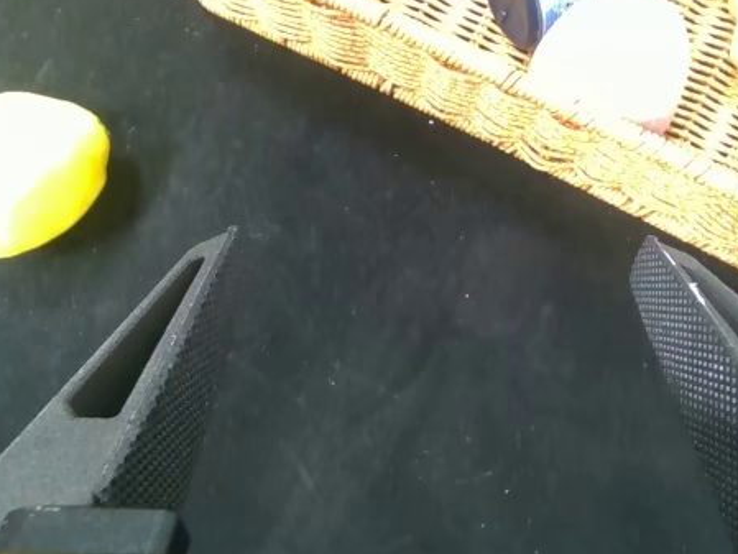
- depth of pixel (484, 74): 20 cm
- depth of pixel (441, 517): 24 cm
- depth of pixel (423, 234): 26 cm
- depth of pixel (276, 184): 27 cm
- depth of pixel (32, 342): 27 cm
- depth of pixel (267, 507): 25 cm
